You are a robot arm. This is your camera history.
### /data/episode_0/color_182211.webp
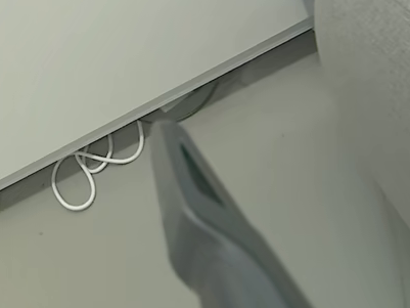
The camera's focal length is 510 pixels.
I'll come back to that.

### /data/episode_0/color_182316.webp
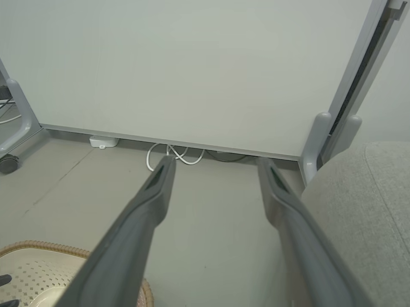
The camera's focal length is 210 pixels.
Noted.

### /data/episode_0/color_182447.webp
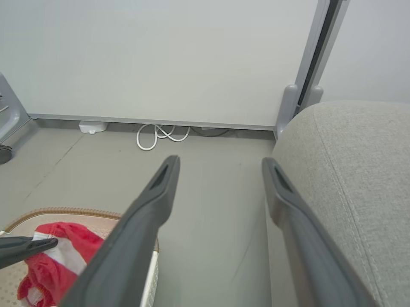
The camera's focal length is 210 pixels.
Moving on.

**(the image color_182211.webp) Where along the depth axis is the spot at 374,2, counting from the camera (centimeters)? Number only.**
38.7

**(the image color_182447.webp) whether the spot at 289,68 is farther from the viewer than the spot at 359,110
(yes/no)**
Yes.

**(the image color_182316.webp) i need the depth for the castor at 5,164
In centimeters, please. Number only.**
67.6

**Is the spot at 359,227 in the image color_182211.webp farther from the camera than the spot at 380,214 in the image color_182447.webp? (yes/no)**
Yes.

